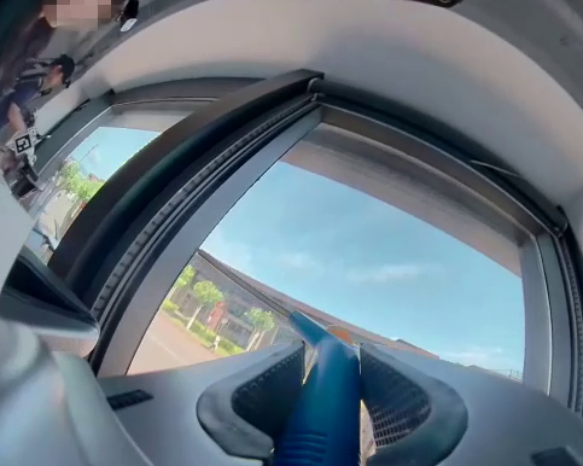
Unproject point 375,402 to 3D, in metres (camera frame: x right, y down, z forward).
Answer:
(0.040, 0.089, 0.064)

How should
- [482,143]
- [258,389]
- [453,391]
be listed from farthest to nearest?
[482,143] → [258,389] → [453,391]

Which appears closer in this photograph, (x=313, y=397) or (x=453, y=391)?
(x=453, y=391)

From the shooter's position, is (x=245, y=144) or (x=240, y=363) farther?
(x=245, y=144)

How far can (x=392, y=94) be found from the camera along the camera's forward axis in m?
0.27

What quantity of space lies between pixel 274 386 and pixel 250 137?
10.87 inches

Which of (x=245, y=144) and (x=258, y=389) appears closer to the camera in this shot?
(x=258, y=389)

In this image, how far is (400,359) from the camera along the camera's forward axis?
0.203 feet

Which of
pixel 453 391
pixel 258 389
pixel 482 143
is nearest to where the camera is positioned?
pixel 453 391

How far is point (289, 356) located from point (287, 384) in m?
0.01

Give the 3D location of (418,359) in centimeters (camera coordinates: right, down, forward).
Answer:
(5.6, 5.8, 5.8)

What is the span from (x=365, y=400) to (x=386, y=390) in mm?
30

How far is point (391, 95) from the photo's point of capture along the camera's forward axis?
27.5 cm

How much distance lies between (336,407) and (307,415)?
0.01 metres

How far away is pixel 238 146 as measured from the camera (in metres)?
0.24

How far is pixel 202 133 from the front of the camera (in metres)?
0.21

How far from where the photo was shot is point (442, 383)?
0.126 feet

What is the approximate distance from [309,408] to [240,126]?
308 millimetres

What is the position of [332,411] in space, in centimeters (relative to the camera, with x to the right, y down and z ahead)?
(1.5, 7.9, 5.8)

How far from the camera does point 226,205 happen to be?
9.88 inches

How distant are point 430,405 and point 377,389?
4.2 cm

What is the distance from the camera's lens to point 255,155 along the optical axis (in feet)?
0.86

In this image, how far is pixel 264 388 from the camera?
6.1 centimetres
